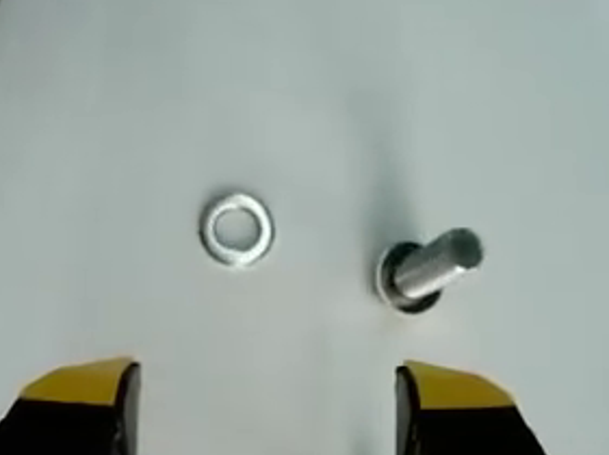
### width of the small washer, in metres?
0.034 m

